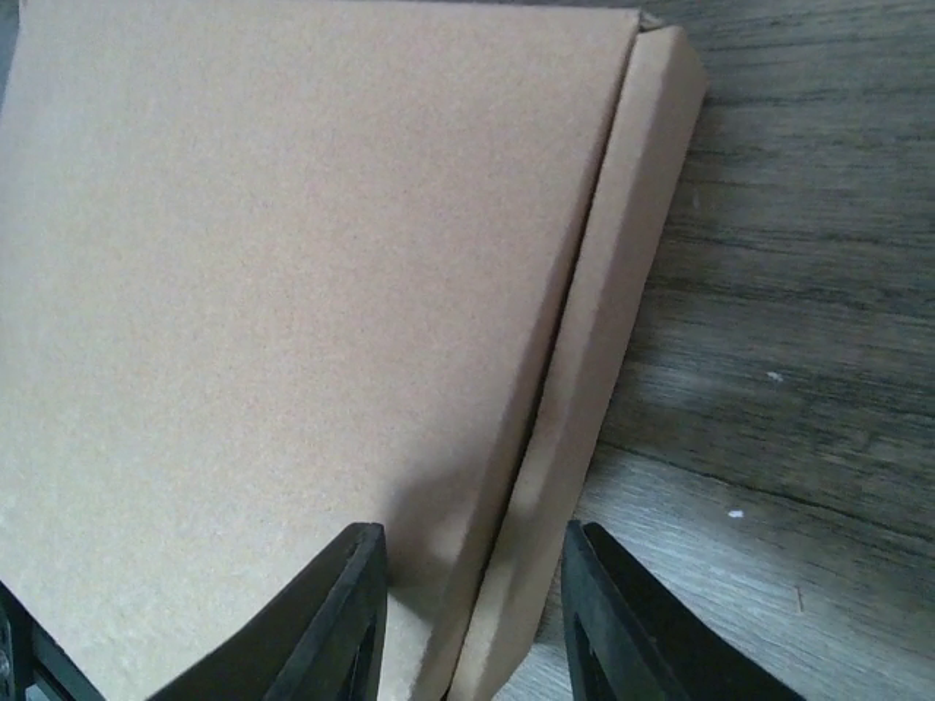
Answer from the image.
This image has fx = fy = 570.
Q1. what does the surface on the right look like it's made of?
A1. it looks like wood, or something with a wood-grain finish.

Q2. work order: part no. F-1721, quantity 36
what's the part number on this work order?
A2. F-1721

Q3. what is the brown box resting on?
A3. the box is on a dark, wood-grain surface.

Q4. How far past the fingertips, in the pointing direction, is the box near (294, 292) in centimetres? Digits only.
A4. 3.2

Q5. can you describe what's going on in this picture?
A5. a plain brown cardboard box is sitting on a dark, wood-grain surface, seen from close up. two black gripper fingers reach in from the bottom of the view, near one edge of the box. there are a few small pale specks on the surface to the right.

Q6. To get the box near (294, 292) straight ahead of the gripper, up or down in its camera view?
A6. up

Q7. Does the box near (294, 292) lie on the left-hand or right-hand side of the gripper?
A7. left

